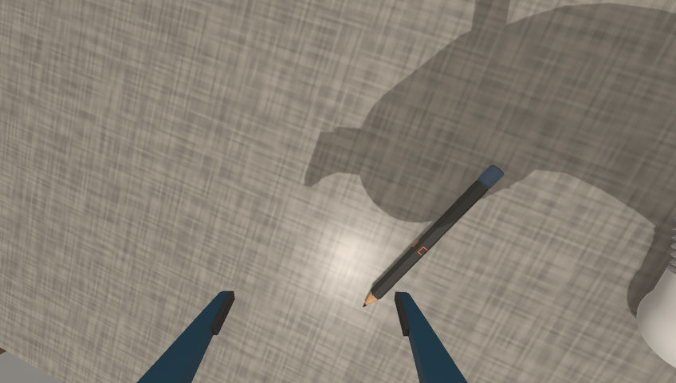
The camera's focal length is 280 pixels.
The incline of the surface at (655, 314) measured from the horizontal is 87°.
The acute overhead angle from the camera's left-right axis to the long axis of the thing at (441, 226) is 51°.
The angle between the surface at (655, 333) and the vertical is 8°.
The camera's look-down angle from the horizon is 76°.
